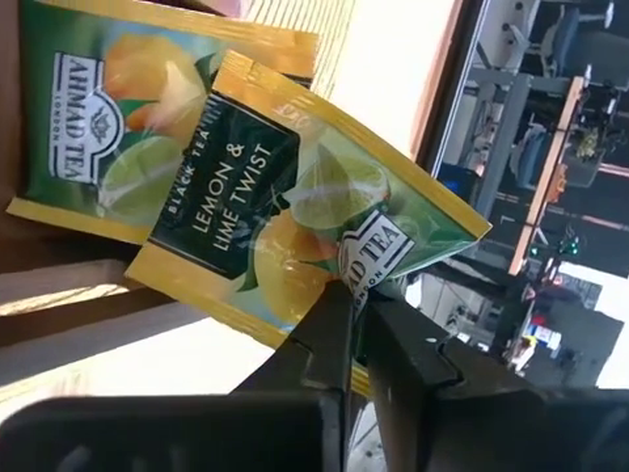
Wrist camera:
- How far off is the surface at (142, 173) from the green-and-yellow tea sachet at pixel (302, 216)? Answer in m. Return JSON.
- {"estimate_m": 0.052}
- Is the green-and-yellow tea sachet at pixel (302, 216) in excess of 0.2 metres from the lens? Return JSON.
- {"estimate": false}
- Estimate the distance that separates the surface at (184, 197) and the surface at (12, 154). Answer in m. Return JSON.
- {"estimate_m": 0.057}
- Need depth of the surface at (381, 341) from the camera. Answer in m. Return JSON.
- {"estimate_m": 0.085}
- Between the surface at (262, 163) and the surface at (142, 173), which is further from where the shot was taken? Return JSON.
- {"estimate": "surface at (142, 173)"}
- How much distance separates the camera from the surface at (375, 345)? Answer in m. Return JSON.
- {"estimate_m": 0.089}
- how far away is the surface at (12, 154) from the camera in this shot
Answer in m. Return JSON.
- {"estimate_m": 0.122}
